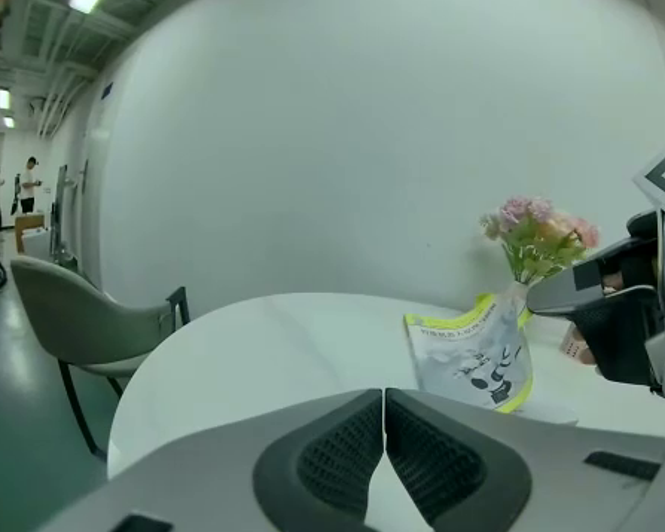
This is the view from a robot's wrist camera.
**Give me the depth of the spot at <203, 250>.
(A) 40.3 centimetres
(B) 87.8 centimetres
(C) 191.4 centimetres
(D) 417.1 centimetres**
(B) 87.8 centimetres

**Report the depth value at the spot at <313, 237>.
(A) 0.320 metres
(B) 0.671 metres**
(B) 0.671 metres

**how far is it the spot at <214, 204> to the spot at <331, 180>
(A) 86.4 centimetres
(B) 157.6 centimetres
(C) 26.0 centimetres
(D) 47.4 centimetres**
(D) 47.4 centimetres

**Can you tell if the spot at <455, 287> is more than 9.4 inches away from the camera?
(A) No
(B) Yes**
(B) Yes

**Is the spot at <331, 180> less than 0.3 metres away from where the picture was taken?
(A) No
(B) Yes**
(A) No

